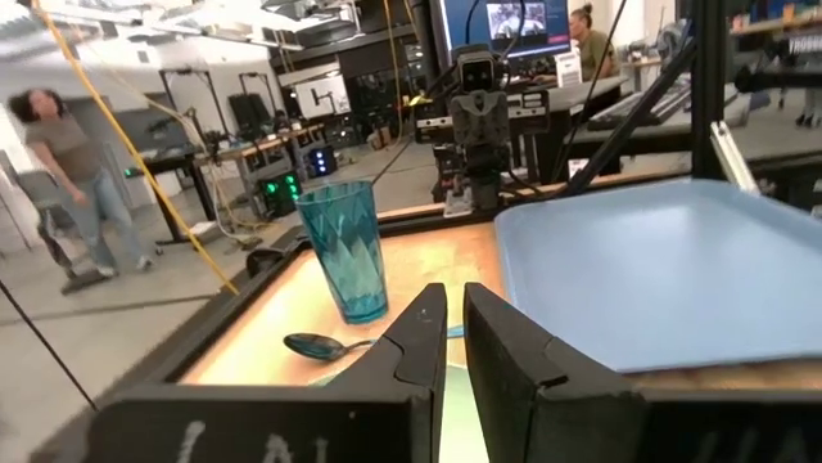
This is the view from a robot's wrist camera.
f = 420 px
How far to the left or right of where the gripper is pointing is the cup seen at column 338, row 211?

left 9.3 centimeters

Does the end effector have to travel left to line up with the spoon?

yes

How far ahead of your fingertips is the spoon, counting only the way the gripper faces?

27.2 centimeters

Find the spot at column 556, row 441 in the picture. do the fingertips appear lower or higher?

higher

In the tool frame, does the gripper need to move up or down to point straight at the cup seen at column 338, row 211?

down

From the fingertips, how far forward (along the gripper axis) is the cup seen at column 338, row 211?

33.0 centimeters

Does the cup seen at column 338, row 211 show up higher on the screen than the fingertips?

yes

